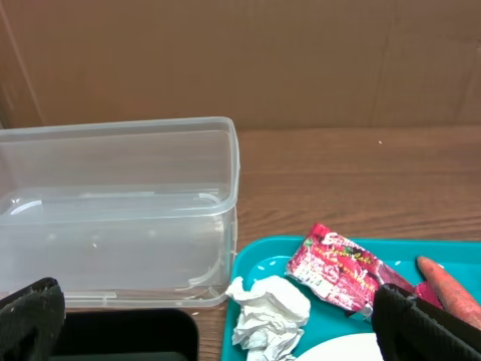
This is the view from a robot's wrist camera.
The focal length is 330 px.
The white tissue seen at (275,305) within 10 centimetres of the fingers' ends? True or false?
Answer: false
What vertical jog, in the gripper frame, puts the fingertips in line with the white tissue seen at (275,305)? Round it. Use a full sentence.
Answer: For the arm to point straight at the white tissue seen at (275,305), its up/down shift in the gripper's frame is 5 inches down.
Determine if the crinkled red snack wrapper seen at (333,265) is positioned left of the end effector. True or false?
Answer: false
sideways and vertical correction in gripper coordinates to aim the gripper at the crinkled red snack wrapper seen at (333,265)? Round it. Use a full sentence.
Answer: The in-plane displacement from the gripper axis to the crinkled red snack wrapper seen at (333,265) amounts to 4 inches right and 5 inches down.
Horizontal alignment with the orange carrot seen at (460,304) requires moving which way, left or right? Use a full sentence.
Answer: To bring the tool in line with the orange carrot seen at (460,304), nudge it right.
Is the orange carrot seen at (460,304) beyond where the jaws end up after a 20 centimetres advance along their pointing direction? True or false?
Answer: false
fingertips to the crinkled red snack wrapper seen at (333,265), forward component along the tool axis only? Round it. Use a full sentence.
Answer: Depth-wise, along the approach, the crinkled red snack wrapper seen at (333,265) lies in front of the fingers by 6 inches.
